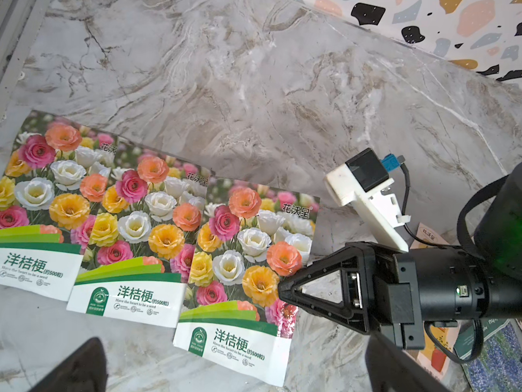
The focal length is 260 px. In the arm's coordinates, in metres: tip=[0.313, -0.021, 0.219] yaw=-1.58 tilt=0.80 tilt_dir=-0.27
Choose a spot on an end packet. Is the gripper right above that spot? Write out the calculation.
End packet: pixel (244, 240)
Where the gripper would land: (189, 306)
Error right in the picture ≈ 0.050 m
Error up in the picture ≈ 0.062 m
Picture right, in the arm's axes = (cos(yaw), sin(yaw)) = (cos(-1.58), sin(-1.58)) = (-0.009, -1.000)
Picture up, in the arm's axes = (-sin(yaw), cos(yaw)) = (1.000, -0.009)
Move = error right × picture right + error up × picture up = 0.050 × (-0.009, -1.000) + 0.062 × (1.000, -0.009) = (0.062, -0.051) m
Goal = tip + move = (0.313, -0.021) + (0.062, -0.051) = (0.375, -0.072) m
Distance to move = √(0.062² + (-0.051)²) = 0.080 m
Lined up (within 0.02 m)? 0.080 ≥ 0.02, so no
